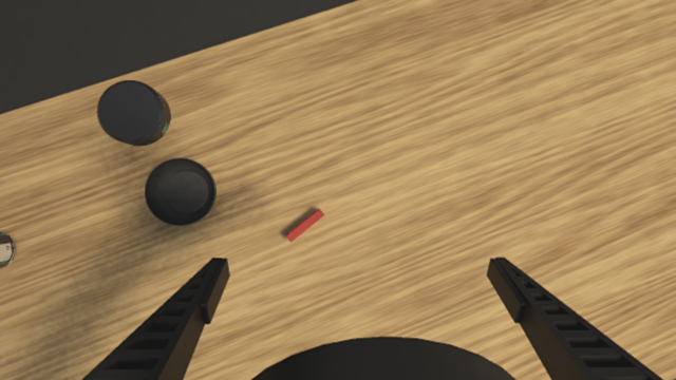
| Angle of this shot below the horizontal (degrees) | 85° |
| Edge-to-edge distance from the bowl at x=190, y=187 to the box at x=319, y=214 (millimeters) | 107 millimeters |
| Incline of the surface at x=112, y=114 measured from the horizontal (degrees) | 0° |
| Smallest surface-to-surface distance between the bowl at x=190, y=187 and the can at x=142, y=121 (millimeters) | 38 millimeters |
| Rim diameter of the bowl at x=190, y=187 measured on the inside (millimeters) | 89 millimeters |
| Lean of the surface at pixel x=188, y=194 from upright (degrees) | 90° |
